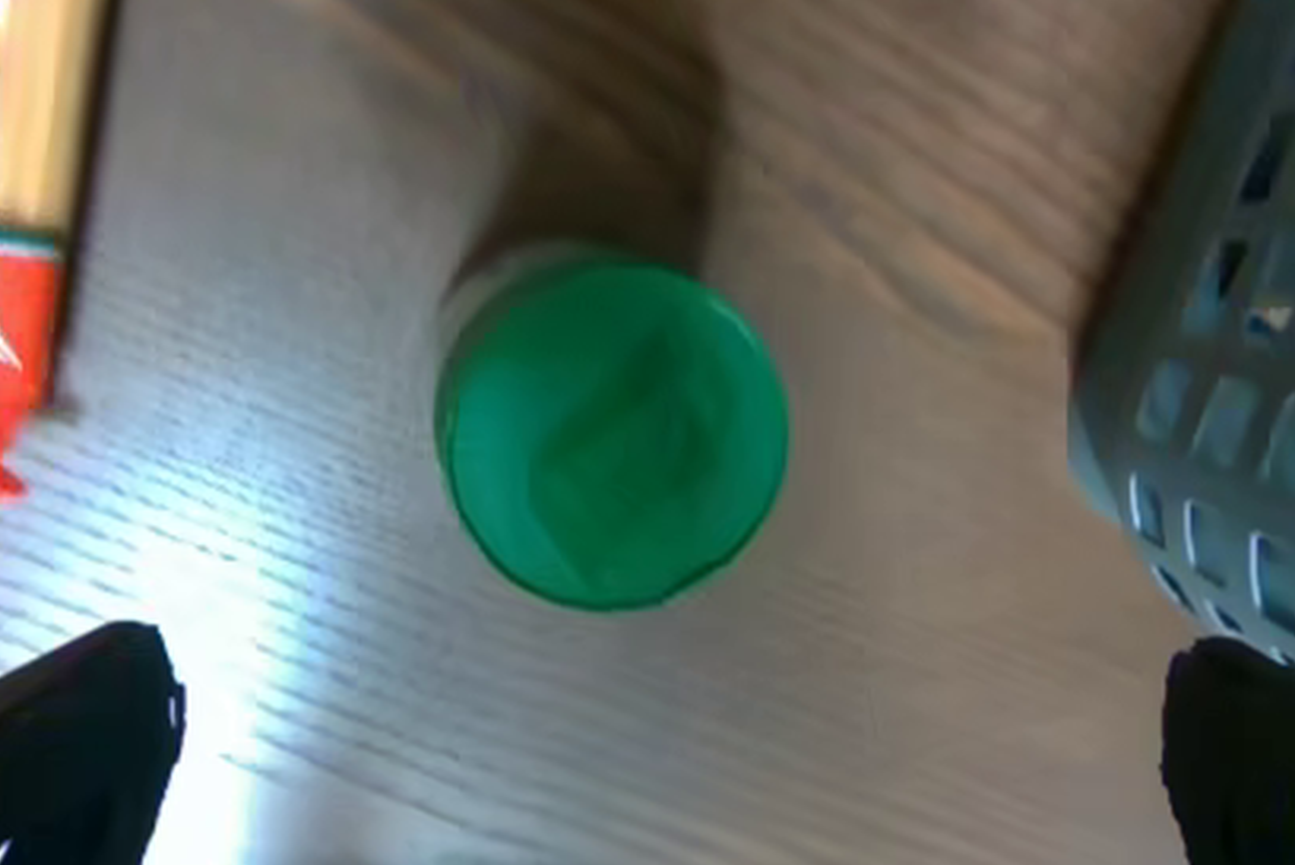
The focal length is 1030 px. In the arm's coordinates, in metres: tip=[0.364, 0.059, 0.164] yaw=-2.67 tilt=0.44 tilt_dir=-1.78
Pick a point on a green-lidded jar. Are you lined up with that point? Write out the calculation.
Green-lidded jar: at (609, 388)
Spot straight below the gripper: (517, 449)
Gap right in the picture ≈ 0.018 m
Gap up in the picture ≈ 0.010 m
Picture right, in the arm's axes = (cos(yaw), sin(yaw)) = (cos(-2.67), sin(-2.67)) = (-0.891, -0.454)
Picture up, in the arm's axes = (-sin(yaw), cos(yaw)) = (0.454, -0.891)
Move = gap right * picture right + gap up * picture up = 0.018 * (-0.891, -0.454) + 0.010 * (0.454, -0.891) = (-0.011, -0.017) m
New position = tip + move = (0.364, 0.059) + (-0.011, -0.017) = (0.353, 0.042) m
Length of the move = sqrt((-0.011)^2 + (-0.017)^2) = 0.02025 m
Lined up (within 0.02 m)? 0.02025 >= 0.02, so no
